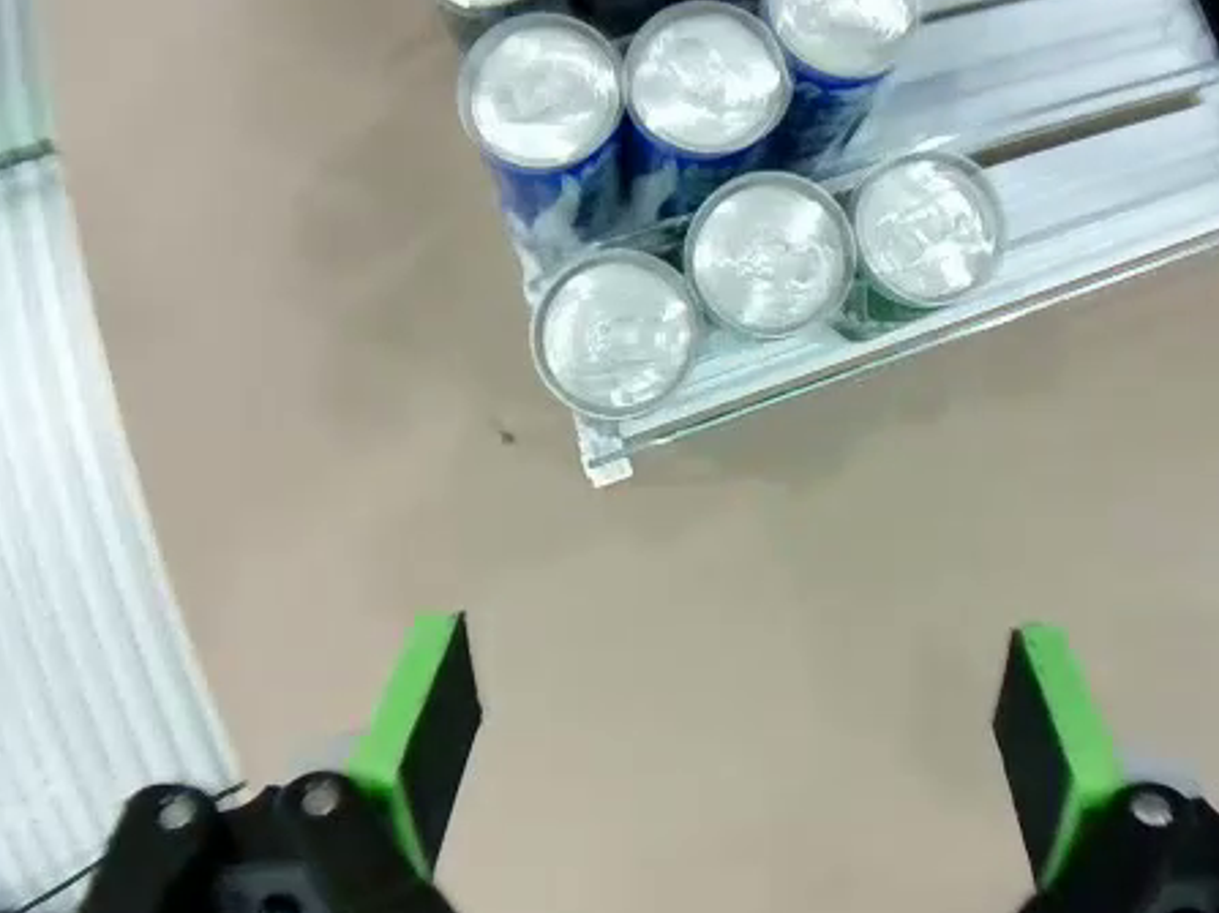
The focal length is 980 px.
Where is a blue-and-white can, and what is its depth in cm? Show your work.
Pixel: (704, 69)
Opposite edges: (629, 113), (787, 105)
Apparent span = √((787 - 629)² + (113 - 105)²) = 158 px
True span ≈ 5.0 cm
Depth = focal length × true span / apparent span = 980 × 5.0 / 158 = 31.0 cm
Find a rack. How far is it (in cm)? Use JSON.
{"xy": [1062, 64], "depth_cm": 45.8}
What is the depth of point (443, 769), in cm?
12.3
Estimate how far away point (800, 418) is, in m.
0.442
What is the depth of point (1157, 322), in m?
0.459
